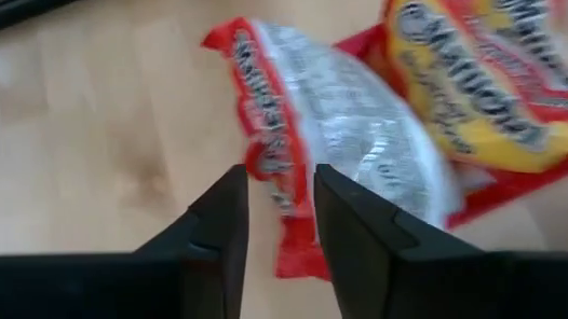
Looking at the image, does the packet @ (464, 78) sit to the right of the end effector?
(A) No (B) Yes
(B)
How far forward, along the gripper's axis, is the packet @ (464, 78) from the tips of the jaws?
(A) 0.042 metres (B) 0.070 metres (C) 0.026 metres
(B)
